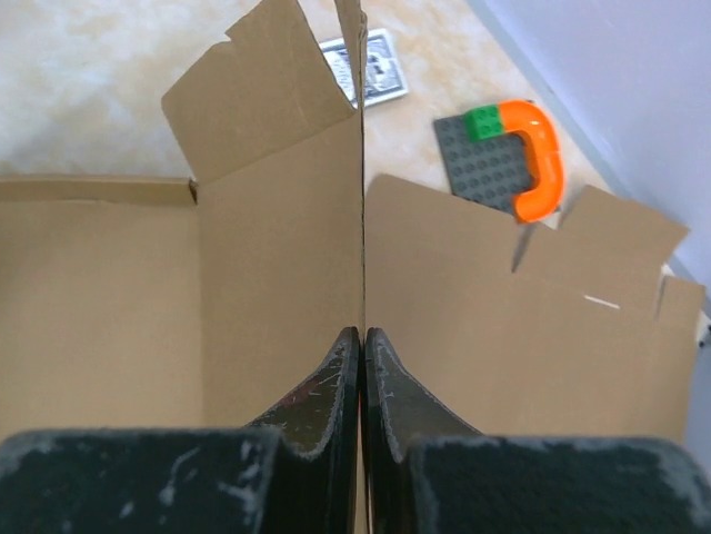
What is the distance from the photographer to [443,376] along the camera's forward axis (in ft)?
1.580

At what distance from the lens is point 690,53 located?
1.395 ft

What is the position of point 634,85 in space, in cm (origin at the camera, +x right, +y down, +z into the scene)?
(29.4, -19.1, 48.9)

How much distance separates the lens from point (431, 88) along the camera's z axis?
494mm

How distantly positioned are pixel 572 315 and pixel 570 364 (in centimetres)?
5.7

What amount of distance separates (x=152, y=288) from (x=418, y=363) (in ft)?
0.826

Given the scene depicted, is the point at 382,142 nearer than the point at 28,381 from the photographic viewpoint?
No

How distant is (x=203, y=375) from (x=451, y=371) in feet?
0.782

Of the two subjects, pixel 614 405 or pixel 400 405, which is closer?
pixel 400 405

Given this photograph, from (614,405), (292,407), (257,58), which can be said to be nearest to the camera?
(292,407)

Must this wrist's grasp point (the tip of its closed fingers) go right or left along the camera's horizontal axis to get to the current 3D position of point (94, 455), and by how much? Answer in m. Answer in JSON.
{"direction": "left", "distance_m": 0.021}

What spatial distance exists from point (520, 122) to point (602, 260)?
0.667 feet

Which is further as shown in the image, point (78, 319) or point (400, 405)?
point (78, 319)

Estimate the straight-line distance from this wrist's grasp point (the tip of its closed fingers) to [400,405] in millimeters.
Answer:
64

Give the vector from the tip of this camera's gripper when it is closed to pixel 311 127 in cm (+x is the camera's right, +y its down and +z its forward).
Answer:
(-2.2, -8.3, 6.4)

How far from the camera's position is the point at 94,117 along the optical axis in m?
0.391

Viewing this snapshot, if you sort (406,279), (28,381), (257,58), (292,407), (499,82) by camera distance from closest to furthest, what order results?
1. (292,407)
2. (257,58)
3. (28,381)
4. (406,279)
5. (499,82)

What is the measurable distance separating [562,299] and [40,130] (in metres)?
0.528

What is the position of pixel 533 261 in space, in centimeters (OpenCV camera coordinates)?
(19.6, -0.6, 51.8)

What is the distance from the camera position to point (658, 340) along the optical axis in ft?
1.928

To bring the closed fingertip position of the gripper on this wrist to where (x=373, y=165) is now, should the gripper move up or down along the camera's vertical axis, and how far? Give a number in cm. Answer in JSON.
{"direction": "up", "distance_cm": 12.1}

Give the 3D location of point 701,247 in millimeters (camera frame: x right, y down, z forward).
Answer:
(445, -25, 591)

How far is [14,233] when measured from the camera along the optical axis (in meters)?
0.364

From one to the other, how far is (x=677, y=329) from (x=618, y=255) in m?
0.131

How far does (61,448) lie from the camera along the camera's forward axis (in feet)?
0.109

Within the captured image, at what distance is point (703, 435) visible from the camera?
0.598 metres

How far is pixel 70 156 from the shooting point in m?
0.385
